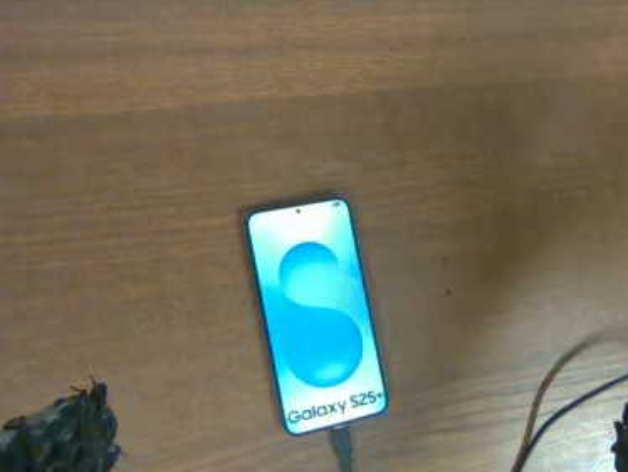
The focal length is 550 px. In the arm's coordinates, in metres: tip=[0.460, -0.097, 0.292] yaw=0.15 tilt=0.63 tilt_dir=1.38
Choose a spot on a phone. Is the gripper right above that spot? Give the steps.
Phone: at (303, 242)
Going straight down, the gripper lands at: (274, 341)
Error right in the image ≈ 0.016 m
Error up in the image ≈ 0.068 m
Image right, in the arm's axes = (cos(yaw), sin(yaw)) = (cos(0.15), sin(0.15)) = (0.989, 0.149)
Image up, in the arm's axes = (-sin(yaw), cos(yaw)) = (-0.149, 0.989)
Move = error right * image right + error up * image up = 0.016 * (0.989, 0.149) + 0.068 * (-0.149, 0.989) = (0.006, 0.070) m
Goal = tip + move = (0.460, -0.097) + (0.006, 0.070) = (0.466, -0.027) m
Length of the move = sqrt(0.006^2 + 0.070^2) = 0.070 m
Lined up (within 0.02 m)? 0.070 >= 0.02, so no
